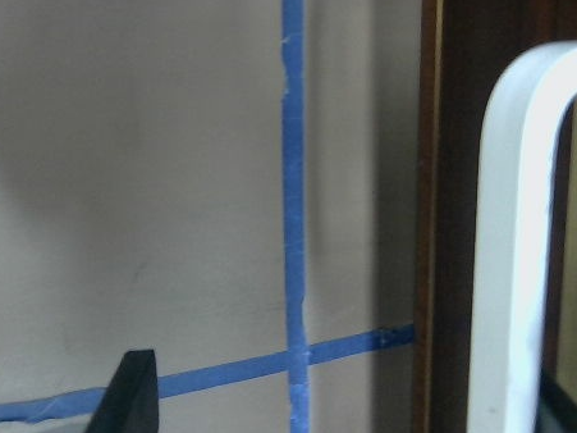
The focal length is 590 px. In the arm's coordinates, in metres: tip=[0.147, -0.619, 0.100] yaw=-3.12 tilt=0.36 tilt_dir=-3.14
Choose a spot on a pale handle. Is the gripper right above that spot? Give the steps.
Pale handle: at (521, 228)
Where the gripper would land: (219, 258)
Error right in the picture ≈ 0.031 m
Error up in the picture ≈ 0.043 m
Picture right, in the arm's axes = (cos(yaw), sin(yaw)) = (cos(-3.12), sin(-3.12)) = (-1.000, -0.022)
Picture up, in the arm's axes = (-sin(yaw), cos(yaw)) = (0.022, -1.000)
Move = error right * picture right + error up * picture up = 0.031 * (-1.000, -0.022) + 0.043 * (0.022, -1.000) = (-0.030, -0.044) m
New position = tip + move = (0.147, -0.619) + (-0.030, -0.044) = (0.117, -0.663) m
Length of the move = sqrt((-0.030)^2 + (-0.044)^2) = 0.053 m
Lined up (within 0.02 m)? 0.053 >= 0.02, so no
